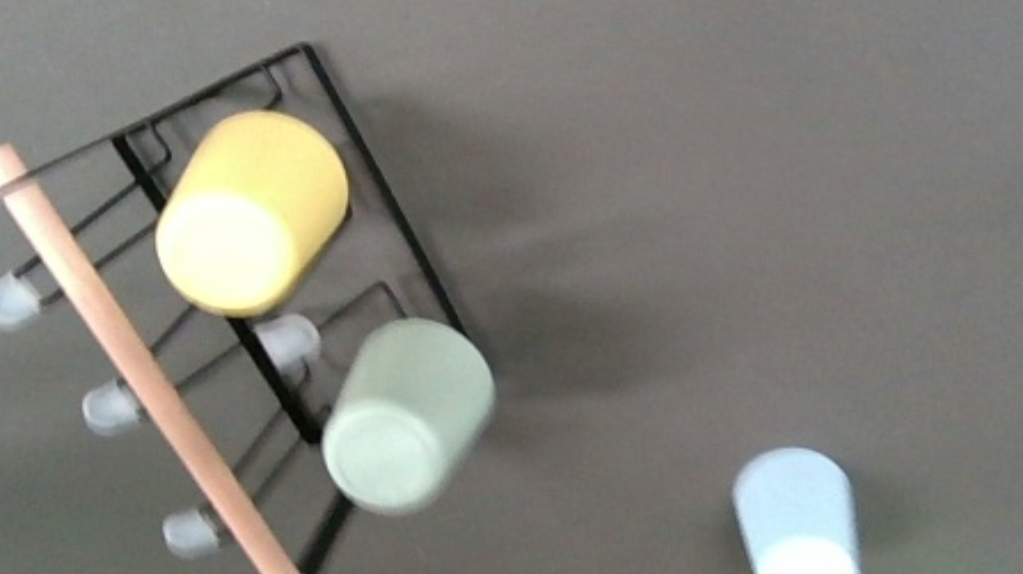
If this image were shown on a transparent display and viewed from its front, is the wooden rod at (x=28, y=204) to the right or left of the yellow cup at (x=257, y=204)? left
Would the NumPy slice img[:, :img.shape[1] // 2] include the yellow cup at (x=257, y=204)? yes
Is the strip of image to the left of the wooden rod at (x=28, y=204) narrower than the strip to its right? yes
